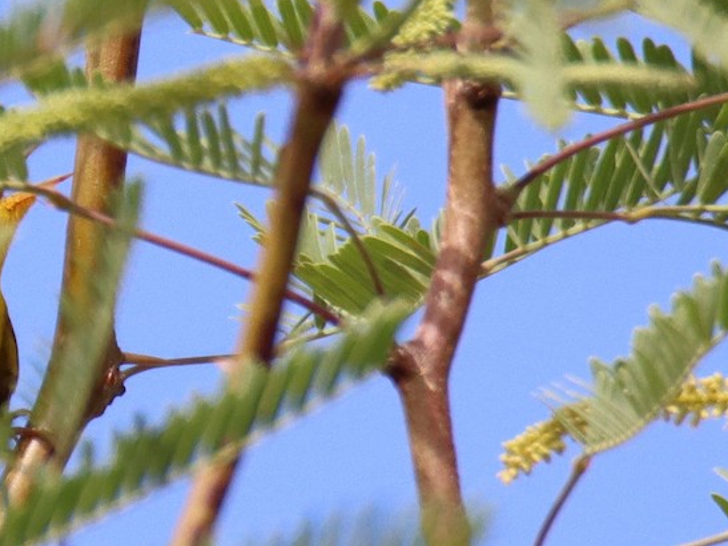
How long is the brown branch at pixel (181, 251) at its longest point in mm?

around 60 mm

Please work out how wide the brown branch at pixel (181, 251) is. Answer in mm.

Around 2 mm, I'd say.

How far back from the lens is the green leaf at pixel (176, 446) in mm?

Its depth is about 403 mm.

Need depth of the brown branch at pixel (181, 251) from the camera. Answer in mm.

The depth is 536 mm.

